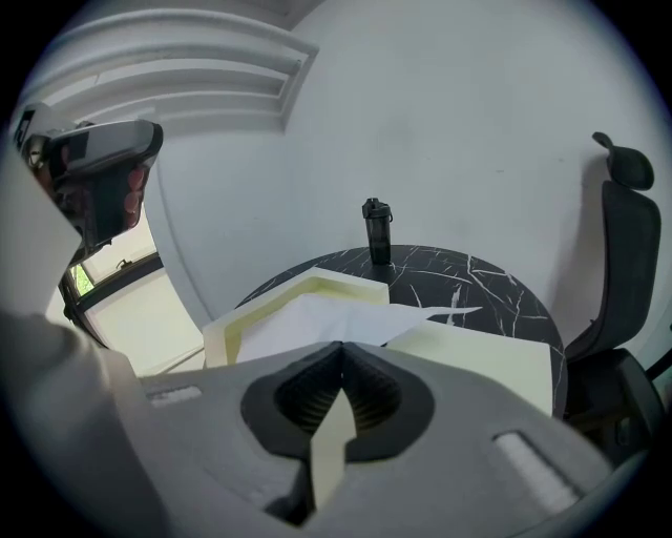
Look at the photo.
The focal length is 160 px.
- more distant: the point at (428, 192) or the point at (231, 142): the point at (231, 142)
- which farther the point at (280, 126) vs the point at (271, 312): the point at (280, 126)
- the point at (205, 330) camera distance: 263 millimetres
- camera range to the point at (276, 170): 1121 millimetres
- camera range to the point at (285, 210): 1226 millimetres
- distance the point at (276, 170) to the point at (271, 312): 1215 millimetres
